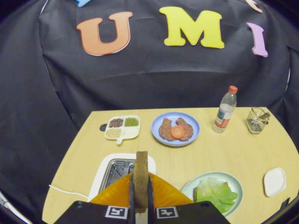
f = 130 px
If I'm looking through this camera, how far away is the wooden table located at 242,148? 0.397 meters
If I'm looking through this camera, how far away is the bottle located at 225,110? 0.428 meters
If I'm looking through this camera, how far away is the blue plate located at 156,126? 0.551 meters
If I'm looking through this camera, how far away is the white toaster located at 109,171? 0.224 meters
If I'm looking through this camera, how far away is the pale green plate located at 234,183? 0.253 meters
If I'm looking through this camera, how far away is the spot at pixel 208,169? 0.348 meters
